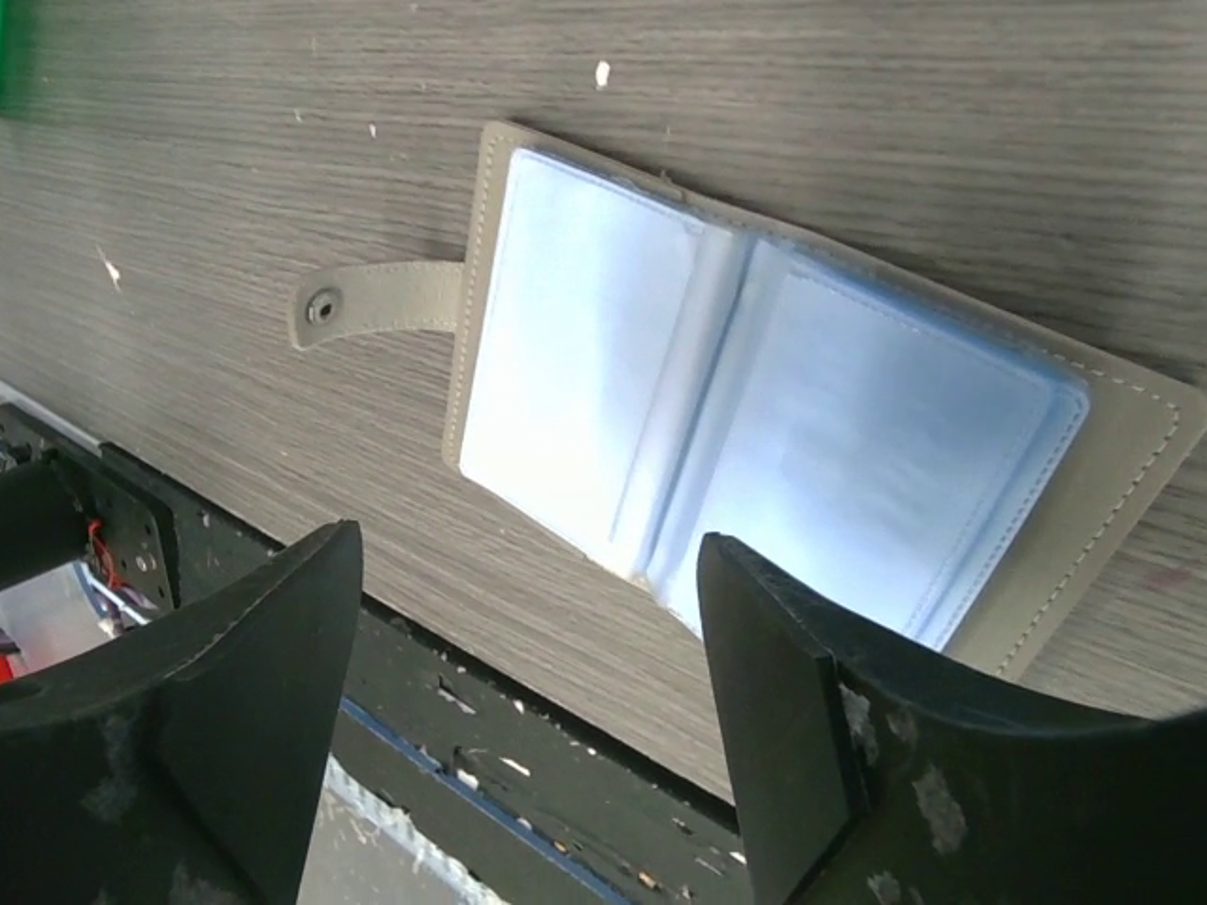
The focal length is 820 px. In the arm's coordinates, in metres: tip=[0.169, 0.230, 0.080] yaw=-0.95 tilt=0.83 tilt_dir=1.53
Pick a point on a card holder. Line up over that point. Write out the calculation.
Card holder: pixel (981, 466)
Spot straight below the gripper: (679, 457)
Gap right in the image ≈ 0.062 m
Gap up in the image ≈ 0.016 m
Image right, in the arm's axes = (cos(yaw), sin(yaw)) = (cos(-0.95), sin(-0.95)) = (0.582, -0.813)
Image up, in the arm's axes = (-sin(yaw), cos(yaw)) = (0.813, 0.582)
Move = gap right × image right + gap up × image up = 0.062 × (0.582, -0.813) + 0.016 × (0.813, 0.582) = (0.049, -0.041) m
New position = tip + move = (0.169, 0.230) + (0.049, -0.041) = (0.218, 0.189) m
Distance to move = √(0.049² + (-0.041)²) = 0.064 m
Lined up before moving (within 0.02 m)? 0.064 ≥ 0.02, so no
